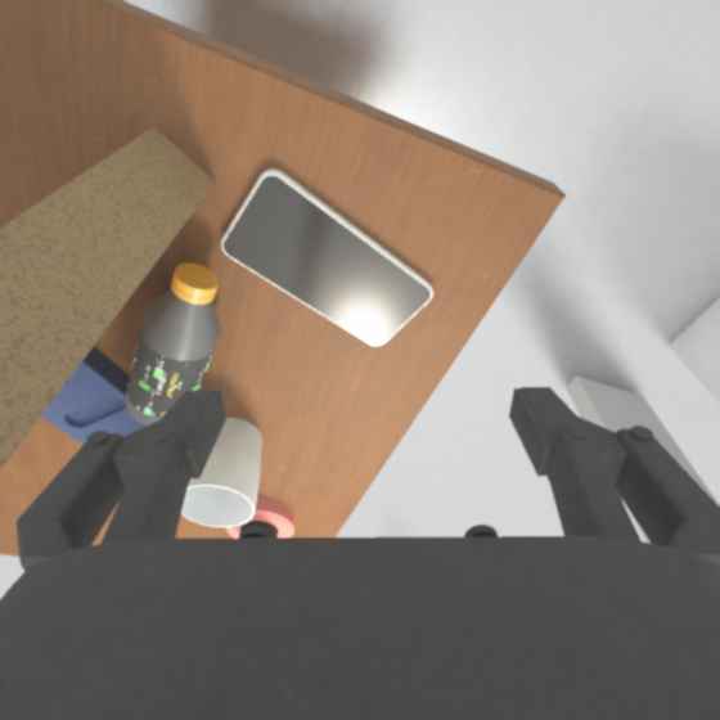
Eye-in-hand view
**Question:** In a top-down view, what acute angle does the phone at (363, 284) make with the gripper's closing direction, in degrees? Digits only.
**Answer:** 39

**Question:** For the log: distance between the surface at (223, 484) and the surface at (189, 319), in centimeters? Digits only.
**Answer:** 15.7

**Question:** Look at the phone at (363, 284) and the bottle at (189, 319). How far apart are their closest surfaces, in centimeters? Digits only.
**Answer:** 1.6

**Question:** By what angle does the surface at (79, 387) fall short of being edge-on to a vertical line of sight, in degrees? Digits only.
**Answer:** 90

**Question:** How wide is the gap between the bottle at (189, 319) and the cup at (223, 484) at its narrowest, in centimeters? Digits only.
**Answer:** 3.9

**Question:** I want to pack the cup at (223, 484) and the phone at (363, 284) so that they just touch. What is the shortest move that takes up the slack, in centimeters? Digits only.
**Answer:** 16.2

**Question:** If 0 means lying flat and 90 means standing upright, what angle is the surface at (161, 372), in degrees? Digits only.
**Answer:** 4

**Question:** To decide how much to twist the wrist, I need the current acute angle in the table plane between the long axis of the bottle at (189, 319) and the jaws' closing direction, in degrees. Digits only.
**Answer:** 62

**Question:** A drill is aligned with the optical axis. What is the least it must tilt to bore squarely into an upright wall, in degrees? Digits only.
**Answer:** 49

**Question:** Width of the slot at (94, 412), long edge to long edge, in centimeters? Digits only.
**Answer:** 2.1

